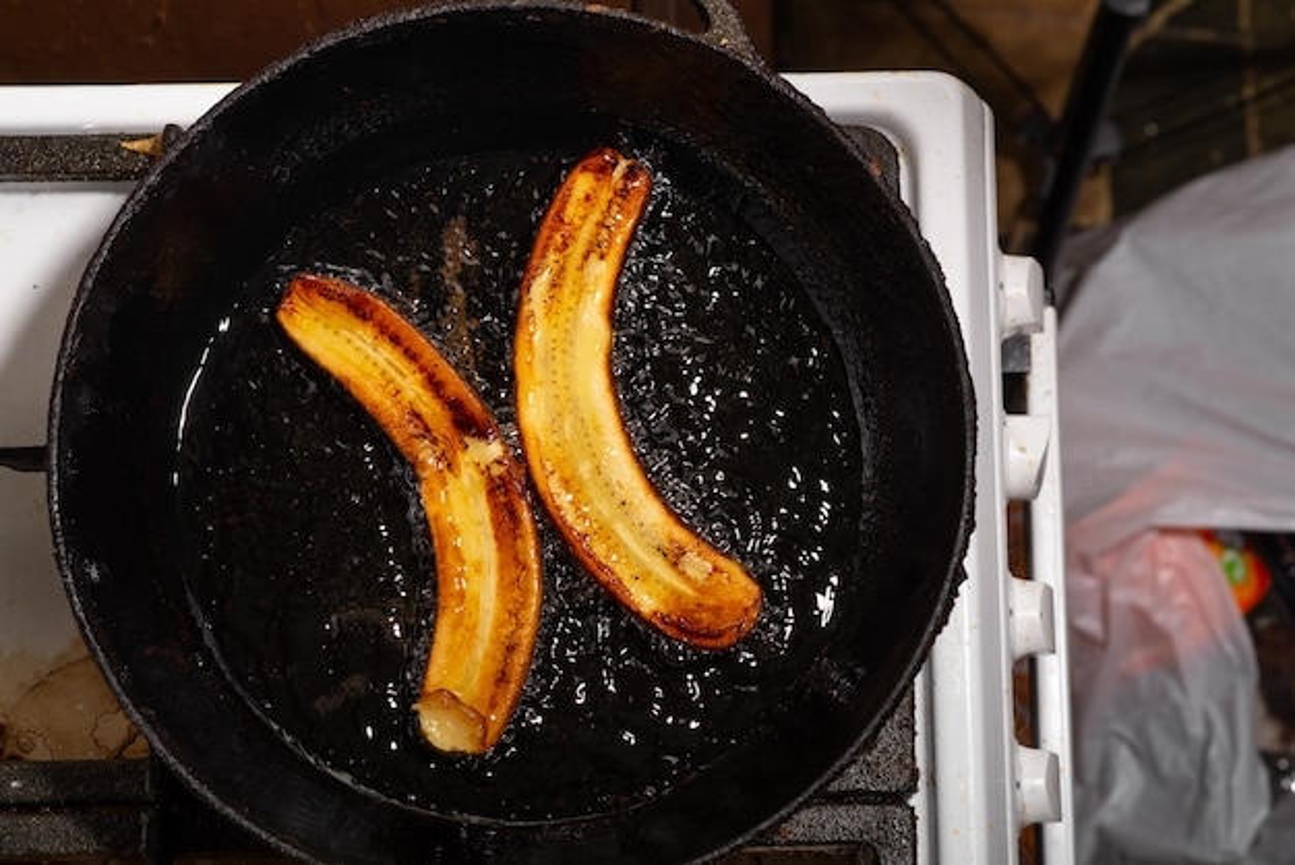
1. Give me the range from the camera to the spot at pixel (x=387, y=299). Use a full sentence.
The spot at pixel (x=387, y=299) appears at a camera distance of 0.670 meters.
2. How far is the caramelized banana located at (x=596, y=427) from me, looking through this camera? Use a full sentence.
Along the camera's viewing axis, the caramelized banana located at (x=596, y=427) is 0.655 meters out.
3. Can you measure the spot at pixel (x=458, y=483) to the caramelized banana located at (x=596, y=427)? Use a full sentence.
Measured in 3D, the distance from the spot at pixel (x=458, y=483) to the caramelized banana located at (x=596, y=427) is 0.052 meters.
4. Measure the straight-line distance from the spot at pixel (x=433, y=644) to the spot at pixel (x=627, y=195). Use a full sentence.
The 3D distance between the spot at pixel (x=433, y=644) and the spot at pixel (x=627, y=195) comes to 0.172 meters.
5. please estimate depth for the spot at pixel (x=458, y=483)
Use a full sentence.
In camera coordinates, the spot at pixel (x=458, y=483) has a depth of 0.654 meters.
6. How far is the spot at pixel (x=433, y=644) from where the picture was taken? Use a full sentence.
The distance between the lens and the spot at pixel (x=433, y=644) is 0.652 meters.
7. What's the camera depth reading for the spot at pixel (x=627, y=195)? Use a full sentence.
By my estimate, the spot at pixel (x=627, y=195) is 0.665 meters from the camera.
